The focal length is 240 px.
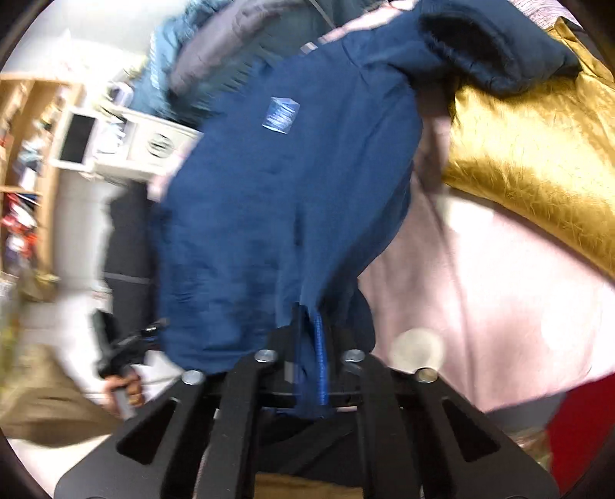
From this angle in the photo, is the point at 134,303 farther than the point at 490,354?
Yes

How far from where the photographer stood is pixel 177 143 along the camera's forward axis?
1.116 meters

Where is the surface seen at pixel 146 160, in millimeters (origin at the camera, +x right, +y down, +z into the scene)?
(-817, -453, 964)

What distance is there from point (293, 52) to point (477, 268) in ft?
2.919

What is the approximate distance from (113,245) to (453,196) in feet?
2.610

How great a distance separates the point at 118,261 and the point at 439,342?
0.751 meters

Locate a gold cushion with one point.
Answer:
(538, 153)

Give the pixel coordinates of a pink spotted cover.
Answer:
[480, 291]

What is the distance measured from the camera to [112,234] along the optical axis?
542mm

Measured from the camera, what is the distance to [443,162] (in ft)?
0.729

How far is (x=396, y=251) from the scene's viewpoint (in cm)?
26.0

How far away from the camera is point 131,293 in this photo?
0.507 metres

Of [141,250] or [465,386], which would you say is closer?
[465,386]

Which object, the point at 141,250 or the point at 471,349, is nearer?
the point at 471,349

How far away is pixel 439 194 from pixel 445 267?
8.1 cm

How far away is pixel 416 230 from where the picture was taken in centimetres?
24.5

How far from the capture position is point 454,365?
8.48 inches

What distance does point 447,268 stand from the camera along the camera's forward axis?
0.222m

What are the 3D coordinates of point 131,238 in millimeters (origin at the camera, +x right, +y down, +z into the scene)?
(-483, -27, 534)
